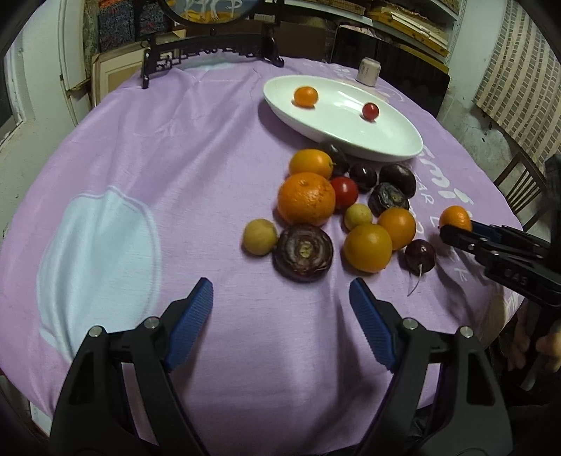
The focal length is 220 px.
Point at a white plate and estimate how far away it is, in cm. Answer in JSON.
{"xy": [390, 138], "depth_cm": 29.4}
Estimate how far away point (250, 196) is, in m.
0.181
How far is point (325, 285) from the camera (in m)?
0.143
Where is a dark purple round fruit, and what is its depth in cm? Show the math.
Pixel: (302, 254)
Opposite edges: (277, 241), (330, 265)
Apparent span = √((330 - 277)² + (265 - 241)²) = 58 px
Physical span ≈ 3.9 cm
Distance = focal length · physical span / apparent span = 220 · 3.9 / 58 = 14.8 cm
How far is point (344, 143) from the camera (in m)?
0.206
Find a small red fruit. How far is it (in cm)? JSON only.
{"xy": [345, 189], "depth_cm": 17.4}
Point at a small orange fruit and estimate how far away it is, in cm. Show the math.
Pixel: (306, 195)
Opposite edges: (277, 197), (335, 200)
Apparent span = √((335 - 277)² + (200 - 197)²) = 58 px
Physical span ≈ 4.3 cm
Distance = focal length · physical span / apparent span = 220 · 4.3 / 58 = 16.3 cm
